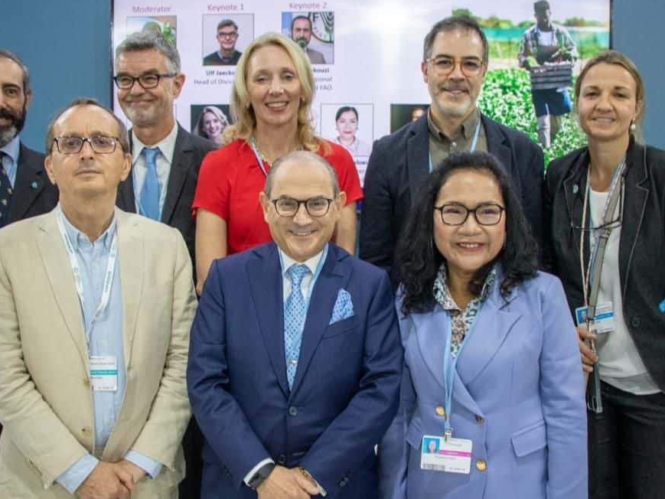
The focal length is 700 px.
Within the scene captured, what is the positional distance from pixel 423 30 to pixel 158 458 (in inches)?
110

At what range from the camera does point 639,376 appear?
2263 mm

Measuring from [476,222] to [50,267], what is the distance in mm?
1196

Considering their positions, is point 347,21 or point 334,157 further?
point 347,21

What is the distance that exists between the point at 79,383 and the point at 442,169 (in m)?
1.19

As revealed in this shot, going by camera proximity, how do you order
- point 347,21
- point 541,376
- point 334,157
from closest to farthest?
1. point 541,376
2. point 334,157
3. point 347,21

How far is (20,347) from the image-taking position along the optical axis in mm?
1998

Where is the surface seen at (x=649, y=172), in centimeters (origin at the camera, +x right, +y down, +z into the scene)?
(103, -25, 228)

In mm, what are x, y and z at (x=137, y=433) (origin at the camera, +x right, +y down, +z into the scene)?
(-564, 532, 2022)

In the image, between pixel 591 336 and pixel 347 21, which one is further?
pixel 347 21

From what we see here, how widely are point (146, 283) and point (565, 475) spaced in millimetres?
1270

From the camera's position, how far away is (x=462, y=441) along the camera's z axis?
1.85 metres

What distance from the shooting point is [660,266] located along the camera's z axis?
225 centimetres

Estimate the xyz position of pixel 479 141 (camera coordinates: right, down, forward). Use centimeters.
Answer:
(53, -39, 253)

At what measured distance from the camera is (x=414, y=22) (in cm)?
387

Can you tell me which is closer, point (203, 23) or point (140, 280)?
point (140, 280)

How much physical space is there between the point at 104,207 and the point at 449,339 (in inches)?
41.6

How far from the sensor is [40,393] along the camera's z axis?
78.0 inches

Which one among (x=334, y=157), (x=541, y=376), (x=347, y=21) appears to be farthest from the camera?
(x=347, y=21)

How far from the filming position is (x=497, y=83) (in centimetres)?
386

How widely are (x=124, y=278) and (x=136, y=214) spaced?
0.36 meters

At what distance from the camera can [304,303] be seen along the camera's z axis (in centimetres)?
193

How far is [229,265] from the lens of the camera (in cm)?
197
